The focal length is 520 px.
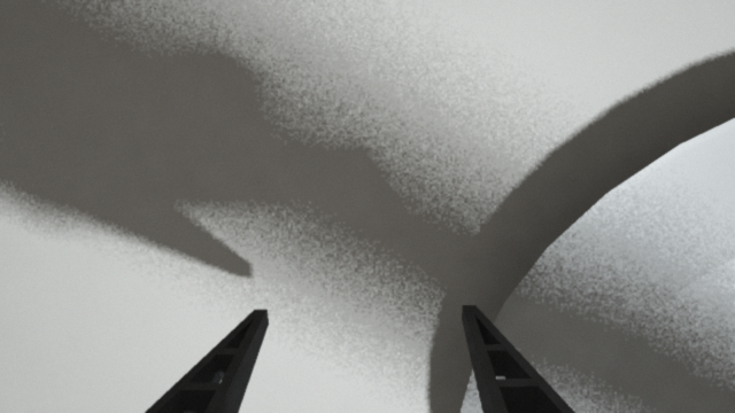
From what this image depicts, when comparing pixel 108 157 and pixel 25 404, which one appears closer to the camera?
pixel 108 157

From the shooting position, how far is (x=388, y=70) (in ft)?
0.52

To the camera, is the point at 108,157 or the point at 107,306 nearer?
the point at 108,157

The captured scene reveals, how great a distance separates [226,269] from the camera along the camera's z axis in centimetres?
19.0

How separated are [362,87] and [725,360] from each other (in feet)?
0.52

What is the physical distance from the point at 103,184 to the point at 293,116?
73 millimetres

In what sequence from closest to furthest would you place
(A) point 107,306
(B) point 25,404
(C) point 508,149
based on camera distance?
(C) point 508,149
(A) point 107,306
(B) point 25,404

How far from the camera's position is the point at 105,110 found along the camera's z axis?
171 mm

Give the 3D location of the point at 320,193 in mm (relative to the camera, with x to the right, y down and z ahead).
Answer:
(-16, -4, 176)

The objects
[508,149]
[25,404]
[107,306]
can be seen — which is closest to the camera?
[508,149]

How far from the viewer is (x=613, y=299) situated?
171 mm

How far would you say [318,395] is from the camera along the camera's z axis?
0.21 metres

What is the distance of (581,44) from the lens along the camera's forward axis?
0.15m

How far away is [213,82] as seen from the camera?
0.540ft

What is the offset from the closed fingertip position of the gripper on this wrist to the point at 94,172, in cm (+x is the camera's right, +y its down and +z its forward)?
(-9.3, -4.7, 0.8)

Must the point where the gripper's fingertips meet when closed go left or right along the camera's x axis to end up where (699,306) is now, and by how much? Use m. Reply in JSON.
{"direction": "right", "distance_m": 0.114}

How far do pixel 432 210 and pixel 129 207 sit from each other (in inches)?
4.19

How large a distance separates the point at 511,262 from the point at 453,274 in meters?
0.02

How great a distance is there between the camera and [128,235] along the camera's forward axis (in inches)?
7.39

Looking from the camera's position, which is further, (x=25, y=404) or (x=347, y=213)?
(x=25, y=404)

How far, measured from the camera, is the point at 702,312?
17.7cm

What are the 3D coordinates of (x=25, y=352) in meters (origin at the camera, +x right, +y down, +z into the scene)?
(-0.139, 0.060, 0.212)

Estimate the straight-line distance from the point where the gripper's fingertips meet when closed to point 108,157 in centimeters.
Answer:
10.2

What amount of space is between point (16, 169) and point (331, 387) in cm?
14.0

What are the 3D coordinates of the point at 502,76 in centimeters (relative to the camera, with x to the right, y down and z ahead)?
(4.1, -3.9, 15.7)

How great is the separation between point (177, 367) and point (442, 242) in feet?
0.39

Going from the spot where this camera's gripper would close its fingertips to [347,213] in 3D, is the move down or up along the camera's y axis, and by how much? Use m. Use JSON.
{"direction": "up", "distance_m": 0.033}
